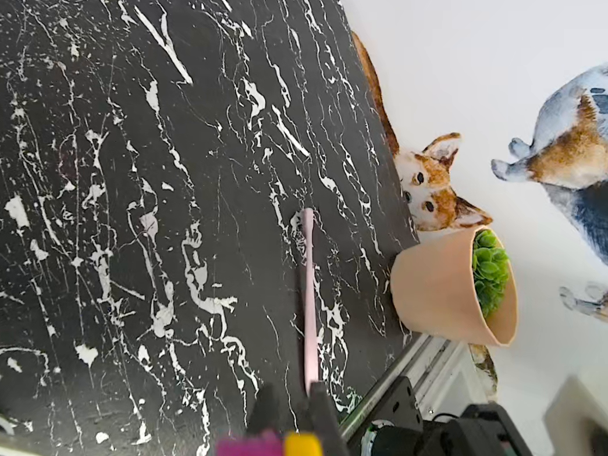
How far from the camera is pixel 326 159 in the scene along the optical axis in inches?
19.64

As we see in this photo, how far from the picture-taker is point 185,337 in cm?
32.9

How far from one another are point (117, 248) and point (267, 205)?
0.161 m

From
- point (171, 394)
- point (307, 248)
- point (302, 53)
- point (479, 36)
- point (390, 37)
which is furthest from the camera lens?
point (390, 37)

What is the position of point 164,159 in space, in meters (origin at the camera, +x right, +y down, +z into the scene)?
(-0.124, -0.058, 0.339)

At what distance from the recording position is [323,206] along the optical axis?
1.579 ft

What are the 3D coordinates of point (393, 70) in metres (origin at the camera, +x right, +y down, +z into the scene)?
(0.149, -0.249, 0.638)

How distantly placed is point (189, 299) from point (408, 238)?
1.238 ft

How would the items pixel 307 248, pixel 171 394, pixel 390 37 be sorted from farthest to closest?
pixel 390 37, pixel 307 248, pixel 171 394

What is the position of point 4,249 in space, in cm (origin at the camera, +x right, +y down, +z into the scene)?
(-19.4, 1.2, 24.8)

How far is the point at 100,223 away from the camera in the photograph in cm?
29.3

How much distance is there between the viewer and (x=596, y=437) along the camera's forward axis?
8.8cm

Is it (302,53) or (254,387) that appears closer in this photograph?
(254,387)

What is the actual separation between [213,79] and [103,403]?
28.4 cm

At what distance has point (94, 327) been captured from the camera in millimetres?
281

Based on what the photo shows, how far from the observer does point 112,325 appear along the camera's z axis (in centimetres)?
29.0

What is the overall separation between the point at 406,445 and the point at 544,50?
48.0 centimetres

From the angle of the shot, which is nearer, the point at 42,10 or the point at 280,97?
the point at 42,10

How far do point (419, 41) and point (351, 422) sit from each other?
1.683 feet

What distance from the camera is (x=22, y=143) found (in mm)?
262

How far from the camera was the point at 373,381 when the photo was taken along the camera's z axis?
492 mm

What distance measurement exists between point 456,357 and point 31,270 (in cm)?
58.5

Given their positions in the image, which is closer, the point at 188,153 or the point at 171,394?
the point at 171,394
